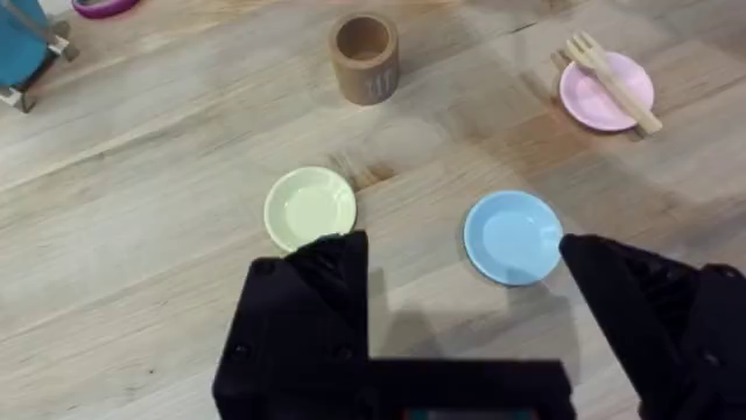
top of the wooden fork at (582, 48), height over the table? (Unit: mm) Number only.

19

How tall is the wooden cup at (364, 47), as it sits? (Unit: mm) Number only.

57

